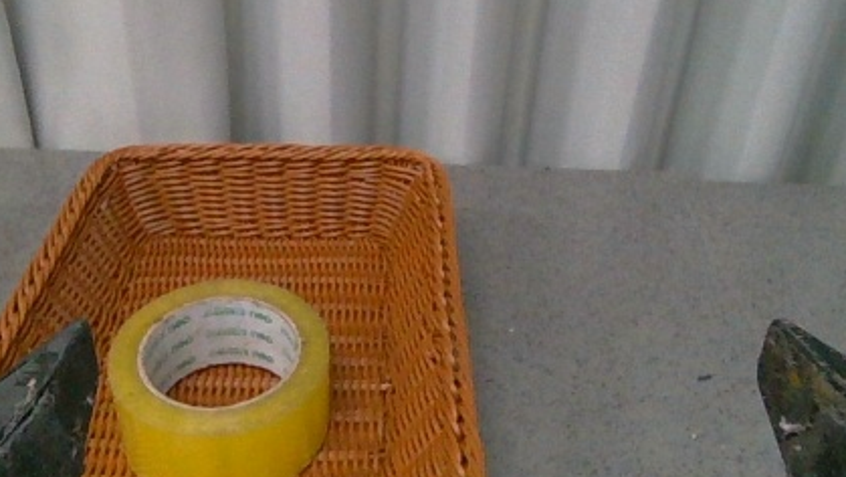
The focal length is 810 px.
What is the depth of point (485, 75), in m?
0.66
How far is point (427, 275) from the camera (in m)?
0.47
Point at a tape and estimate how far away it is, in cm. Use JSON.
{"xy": [231, 453], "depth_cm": 36.5}
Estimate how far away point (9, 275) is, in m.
0.56
